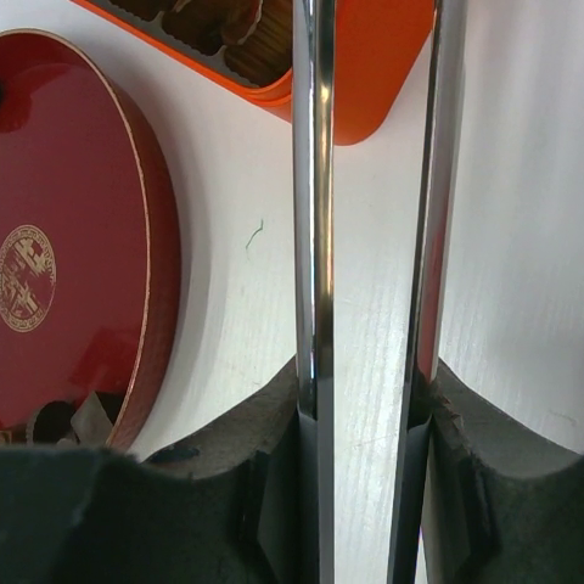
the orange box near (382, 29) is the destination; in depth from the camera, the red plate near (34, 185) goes closer
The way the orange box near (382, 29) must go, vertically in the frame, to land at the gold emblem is down.
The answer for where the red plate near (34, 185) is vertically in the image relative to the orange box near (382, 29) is down.
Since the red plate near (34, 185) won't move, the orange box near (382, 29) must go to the left in the image to meet it.
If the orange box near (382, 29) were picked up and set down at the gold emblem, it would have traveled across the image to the left.
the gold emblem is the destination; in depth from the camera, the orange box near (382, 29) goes farther
